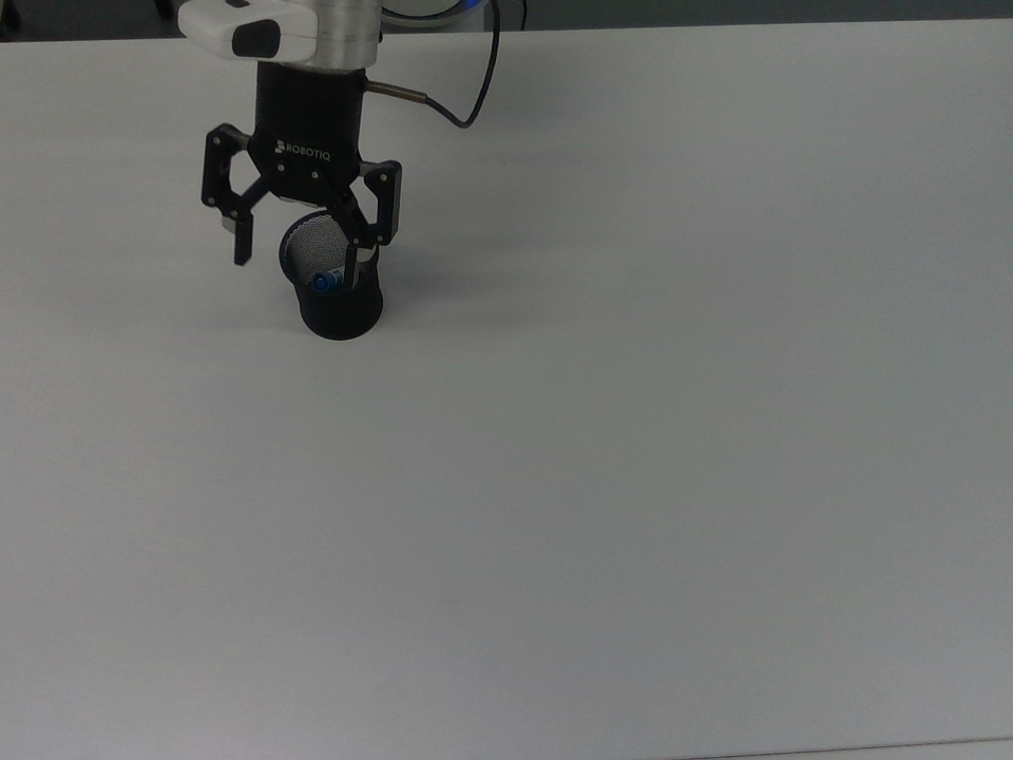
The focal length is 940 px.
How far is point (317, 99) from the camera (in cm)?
64.0
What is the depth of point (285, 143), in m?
0.68
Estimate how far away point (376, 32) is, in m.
0.64
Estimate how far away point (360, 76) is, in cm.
66.8
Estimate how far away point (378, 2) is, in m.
0.63
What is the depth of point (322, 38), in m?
0.61
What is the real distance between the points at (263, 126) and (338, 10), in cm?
10.1
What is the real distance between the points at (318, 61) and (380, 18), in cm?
5.2
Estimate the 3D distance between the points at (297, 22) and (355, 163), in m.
0.11
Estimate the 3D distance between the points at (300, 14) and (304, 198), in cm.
14.2
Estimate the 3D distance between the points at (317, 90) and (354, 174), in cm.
7.2
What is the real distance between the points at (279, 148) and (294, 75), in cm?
6.6
